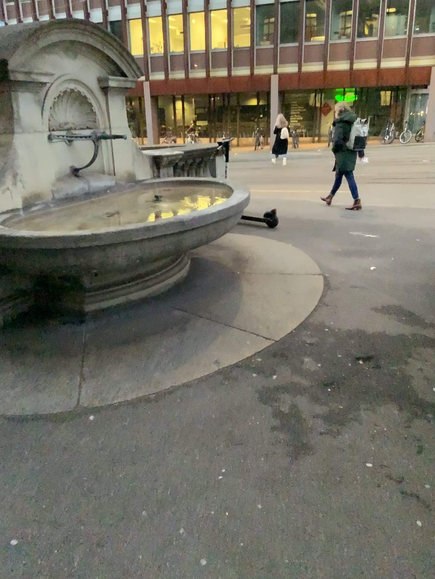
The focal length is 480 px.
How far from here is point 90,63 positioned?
14.1 ft

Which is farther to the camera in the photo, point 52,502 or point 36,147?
point 36,147

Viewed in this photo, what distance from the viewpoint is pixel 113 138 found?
4820mm

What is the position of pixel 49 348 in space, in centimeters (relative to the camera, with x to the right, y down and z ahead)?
(-112, 44, 324)

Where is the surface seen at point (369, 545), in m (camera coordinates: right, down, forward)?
(0.54, 0.93, 1.71)

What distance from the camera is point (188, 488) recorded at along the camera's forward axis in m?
1.99

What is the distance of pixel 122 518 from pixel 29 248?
180cm

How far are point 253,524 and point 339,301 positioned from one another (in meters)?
2.47

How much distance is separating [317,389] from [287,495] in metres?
0.85

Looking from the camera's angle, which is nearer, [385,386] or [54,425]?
[54,425]

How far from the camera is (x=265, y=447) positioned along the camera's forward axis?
87.8 inches

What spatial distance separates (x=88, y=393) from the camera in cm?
270

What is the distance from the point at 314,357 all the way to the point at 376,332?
61 cm

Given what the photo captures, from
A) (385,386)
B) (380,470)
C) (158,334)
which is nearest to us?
(380,470)

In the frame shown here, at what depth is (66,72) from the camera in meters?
4.00

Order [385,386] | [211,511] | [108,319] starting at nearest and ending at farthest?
[211,511], [385,386], [108,319]

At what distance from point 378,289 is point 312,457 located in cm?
239

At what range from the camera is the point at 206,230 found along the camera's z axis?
3.85m

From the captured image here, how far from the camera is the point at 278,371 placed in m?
2.92

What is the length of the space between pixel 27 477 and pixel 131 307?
1931 mm

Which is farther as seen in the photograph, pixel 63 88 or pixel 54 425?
pixel 63 88

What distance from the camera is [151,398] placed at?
265 centimetres

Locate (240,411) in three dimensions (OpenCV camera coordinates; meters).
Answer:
(0.12, 0.67, 2.51)
